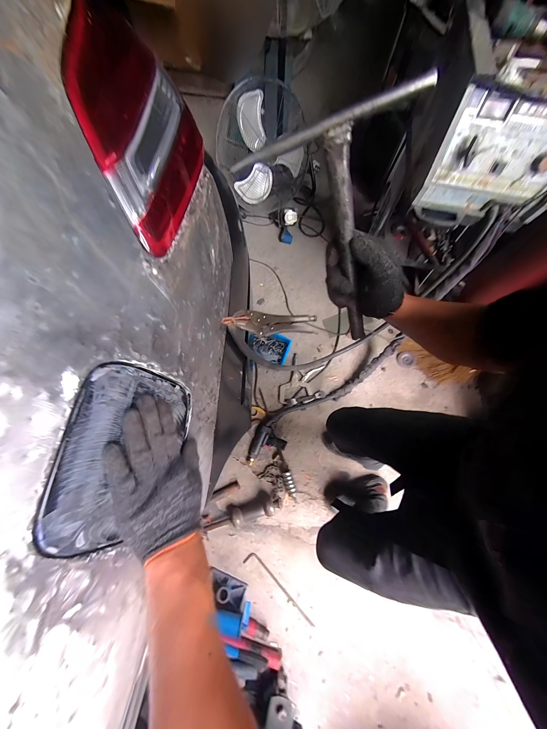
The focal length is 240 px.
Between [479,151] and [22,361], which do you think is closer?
[22,361]

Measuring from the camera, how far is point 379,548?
0.55 m

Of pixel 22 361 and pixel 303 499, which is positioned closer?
pixel 22 361

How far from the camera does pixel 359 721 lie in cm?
88.5

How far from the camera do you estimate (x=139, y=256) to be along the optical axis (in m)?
0.31

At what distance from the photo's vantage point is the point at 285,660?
90.8cm

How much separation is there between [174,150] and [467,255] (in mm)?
984

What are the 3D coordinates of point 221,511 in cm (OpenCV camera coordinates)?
(-23.0, 65.3, 107.6)

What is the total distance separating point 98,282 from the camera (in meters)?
0.27

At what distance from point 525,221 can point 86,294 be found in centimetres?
115.7

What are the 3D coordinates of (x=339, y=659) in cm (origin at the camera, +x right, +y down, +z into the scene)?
(25.6, 113.9, 93.2)

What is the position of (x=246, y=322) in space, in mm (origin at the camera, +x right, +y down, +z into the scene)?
(-55, -88, 504)

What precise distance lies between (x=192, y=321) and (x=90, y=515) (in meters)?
0.27

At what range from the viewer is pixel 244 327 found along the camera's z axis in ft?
1.64

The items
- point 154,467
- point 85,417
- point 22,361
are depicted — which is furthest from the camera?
point 154,467

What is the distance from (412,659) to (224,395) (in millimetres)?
1267

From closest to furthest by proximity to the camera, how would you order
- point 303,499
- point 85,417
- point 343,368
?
point 85,417 < point 303,499 < point 343,368

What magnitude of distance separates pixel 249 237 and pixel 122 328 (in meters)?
1.40

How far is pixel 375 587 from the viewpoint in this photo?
553mm

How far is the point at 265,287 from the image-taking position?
1.42 meters

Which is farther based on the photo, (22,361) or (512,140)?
(512,140)

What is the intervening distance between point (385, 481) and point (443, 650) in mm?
621

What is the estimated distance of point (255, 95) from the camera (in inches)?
44.67
